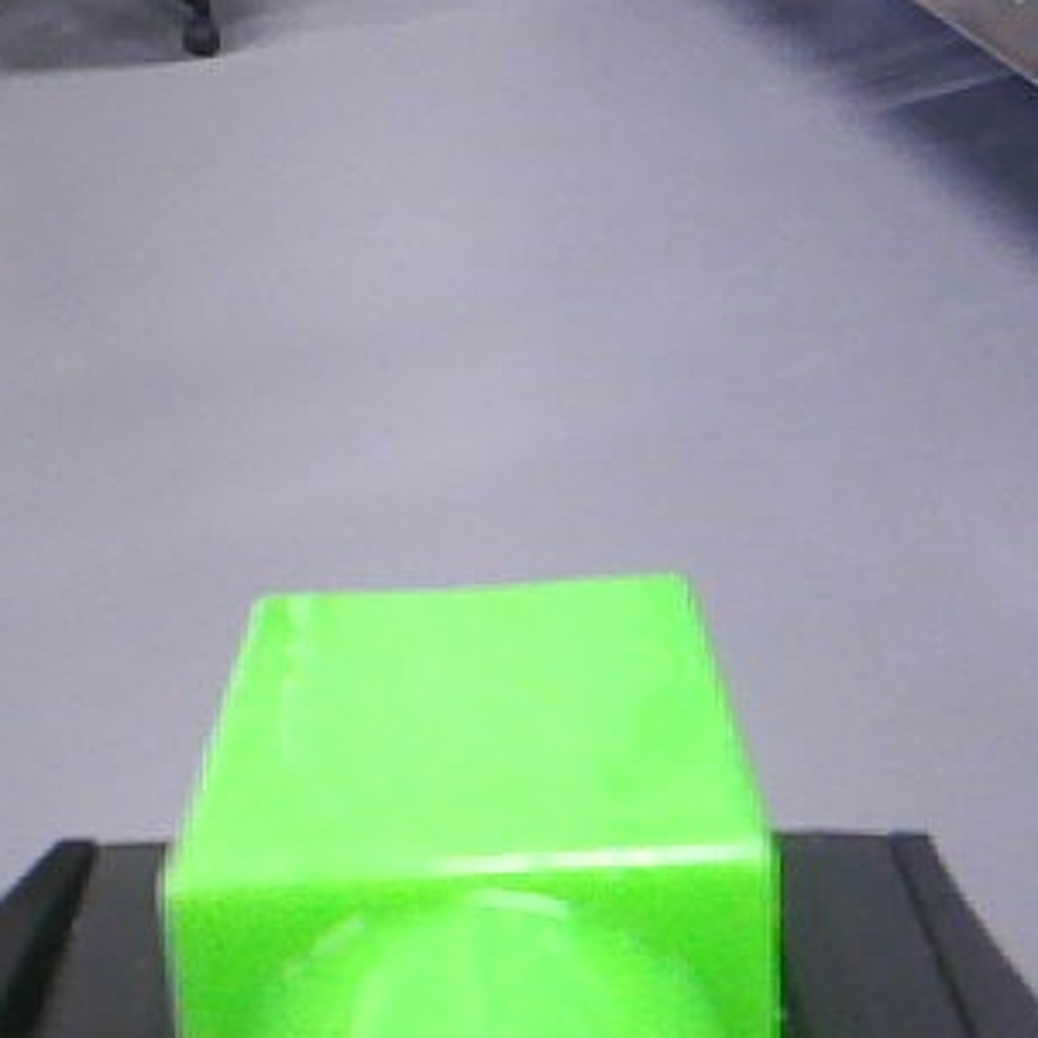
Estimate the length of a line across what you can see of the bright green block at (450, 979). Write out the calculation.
True size ~ 3.3 cm
Endpoints: (175, 994), (776, 962)
Apparent size = sqrt((776 - 175)**2 + (994 - 962)**2) = 602 px
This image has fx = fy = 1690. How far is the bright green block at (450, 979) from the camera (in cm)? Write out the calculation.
Depth = focal length * true size / apparent size = 1690 * 3.3 / 602 = 9.3 cm
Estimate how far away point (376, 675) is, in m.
0.109
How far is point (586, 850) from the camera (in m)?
0.094
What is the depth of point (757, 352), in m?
1.986
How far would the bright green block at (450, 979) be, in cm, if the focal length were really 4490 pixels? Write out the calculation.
Depth = focal length * true size / apparent size = 4490 * 3.3 / 602 = 24.6 cm
